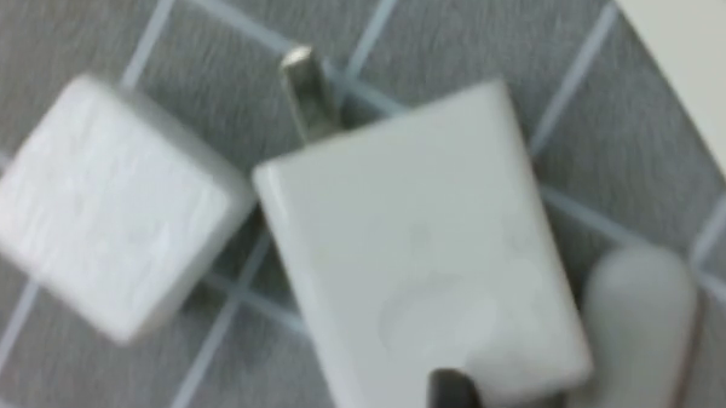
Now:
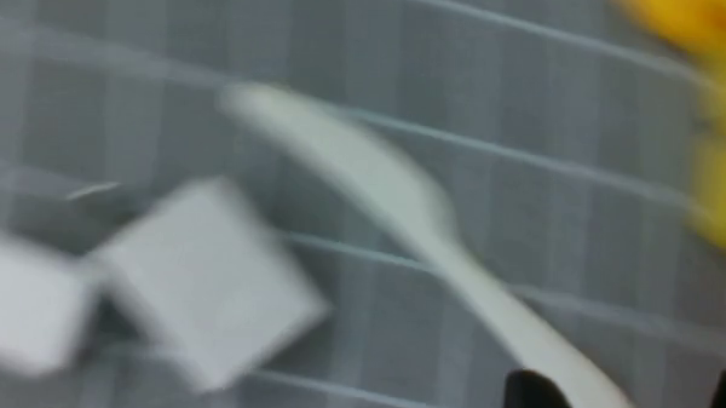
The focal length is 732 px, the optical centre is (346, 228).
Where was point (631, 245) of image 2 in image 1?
out of view
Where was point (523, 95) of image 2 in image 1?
out of view
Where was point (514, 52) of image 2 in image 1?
out of view
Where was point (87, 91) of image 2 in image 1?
out of view
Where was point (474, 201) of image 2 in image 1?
out of view
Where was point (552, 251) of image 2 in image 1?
out of view
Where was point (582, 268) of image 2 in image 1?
out of view
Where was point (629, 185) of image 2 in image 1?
out of view
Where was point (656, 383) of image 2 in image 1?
out of view
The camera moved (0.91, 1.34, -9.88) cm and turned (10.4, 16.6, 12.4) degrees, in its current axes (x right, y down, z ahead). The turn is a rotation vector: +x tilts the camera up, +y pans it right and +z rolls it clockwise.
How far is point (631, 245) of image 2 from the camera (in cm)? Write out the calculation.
Match in image 1: out of view, so can't triangulate
Depth by eye ≈ 27.5 cm
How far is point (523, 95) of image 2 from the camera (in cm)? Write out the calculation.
Match in image 1: out of view, so can't triangulate
Depth by eye ≈ 26.8 cm
